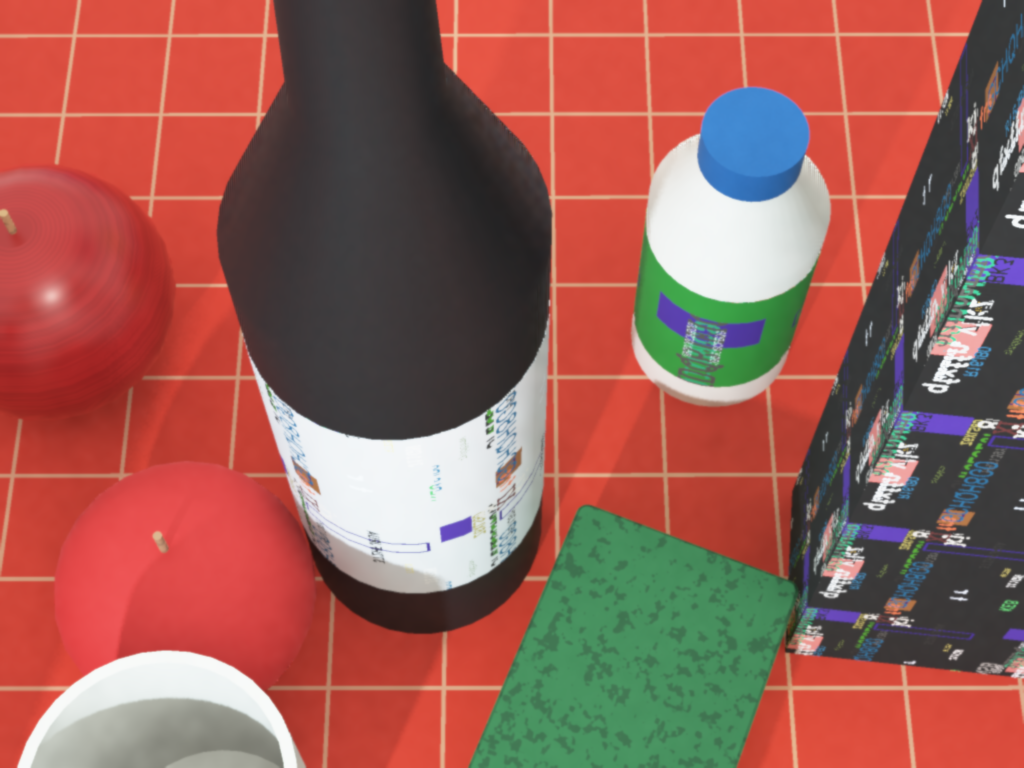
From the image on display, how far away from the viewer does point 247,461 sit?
0.56 metres

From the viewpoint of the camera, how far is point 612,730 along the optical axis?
47.9 cm

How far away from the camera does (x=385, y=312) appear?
353 mm

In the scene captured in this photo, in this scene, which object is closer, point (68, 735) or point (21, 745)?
point (68, 735)

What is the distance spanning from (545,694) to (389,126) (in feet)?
0.71

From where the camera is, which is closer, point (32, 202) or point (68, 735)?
point (68, 735)

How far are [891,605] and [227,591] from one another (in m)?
0.19

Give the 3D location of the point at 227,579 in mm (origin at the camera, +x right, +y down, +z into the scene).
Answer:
(-79, 55, 469)

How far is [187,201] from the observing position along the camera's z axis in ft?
1.98

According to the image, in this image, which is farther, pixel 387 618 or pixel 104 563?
pixel 387 618

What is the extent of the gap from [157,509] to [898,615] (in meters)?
0.21

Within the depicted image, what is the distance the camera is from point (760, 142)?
466mm

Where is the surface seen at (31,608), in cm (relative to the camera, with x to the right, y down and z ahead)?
(-15.3, 7.1, 53.6)

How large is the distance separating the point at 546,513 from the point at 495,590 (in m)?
0.04

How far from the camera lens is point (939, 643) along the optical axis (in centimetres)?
50.3

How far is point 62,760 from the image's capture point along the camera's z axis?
439 mm

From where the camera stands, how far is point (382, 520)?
44.4 centimetres

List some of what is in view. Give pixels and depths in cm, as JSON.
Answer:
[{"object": "bottle", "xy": [729, 251], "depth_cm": 48.4}]
